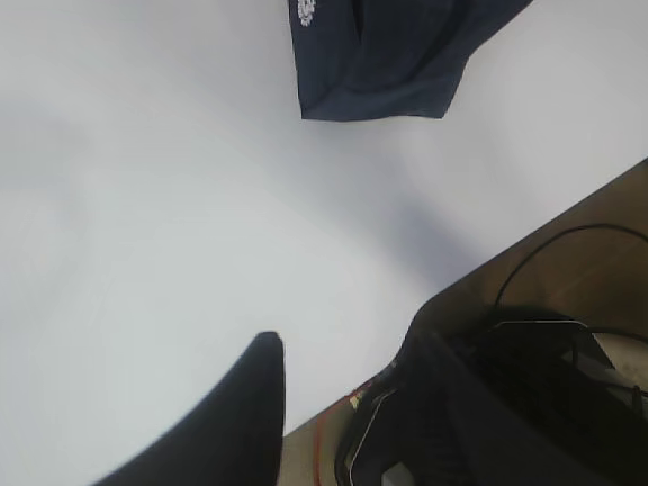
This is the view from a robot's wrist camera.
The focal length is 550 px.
Q: Camera distance of point column 224, row 183?
a: 47 cm
b: 89 cm
A: a
Q: Let me know whether point column 424, row 358 is farther from the camera than 8 cm.
a: No
b: Yes
A: b
Q: Say whether point column 104, row 160 sits closer to the lens than point column 561, row 309 does.
a: Yes
b: No
A: a
